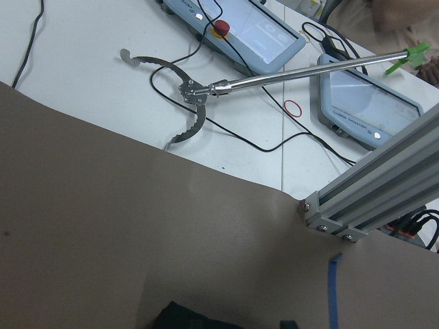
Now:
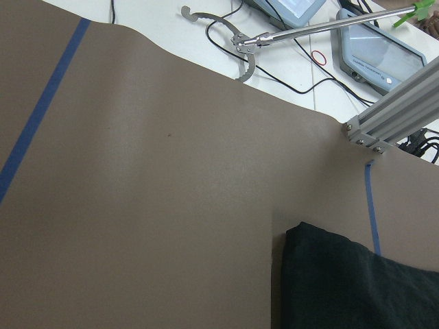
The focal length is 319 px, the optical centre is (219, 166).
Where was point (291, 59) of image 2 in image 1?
[256, 111]
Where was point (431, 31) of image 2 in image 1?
[429, 76]
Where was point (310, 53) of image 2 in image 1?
[282, 103]
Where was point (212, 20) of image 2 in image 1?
[158, 66]
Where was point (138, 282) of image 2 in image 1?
out of view
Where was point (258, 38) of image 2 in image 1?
[213, 87]
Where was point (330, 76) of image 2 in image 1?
[306, 130]
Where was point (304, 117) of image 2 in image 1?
[244, 193]
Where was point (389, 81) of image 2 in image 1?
[377, 136]
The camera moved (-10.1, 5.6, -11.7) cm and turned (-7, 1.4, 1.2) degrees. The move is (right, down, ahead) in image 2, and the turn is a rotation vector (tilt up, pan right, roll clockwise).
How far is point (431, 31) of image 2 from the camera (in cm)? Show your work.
Match in image 1: (429, 76)
Lens distortion: small
With the camera's turn undone = (429, 76) rotated by (7, -1.4, -1.2) degrees = (425, 30)
Parallax in x = 425 - 431 = -6 px, too small to triangulate
Depth ≈ 113.0 cm
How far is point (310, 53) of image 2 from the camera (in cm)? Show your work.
Match in image 1: (282, 103)
Lens distortion: small
With the camera's turn undone = (282, 103) rotated by (7, -1.4, -1.2) degrees = (274, 60)
Parallax in x = 274 - 310 = -36 px
Pixels from centre = 274 - 219 = 55 px
Depth = (focal length * move right - pixels from centre * move ahead) / parallax = (319 * (-10.1) - 55 * (-11.7)) / (-36) = (-3221.9 - (-643.5)) / (-36) = -2578.4 / (-36) = 71.6 cm
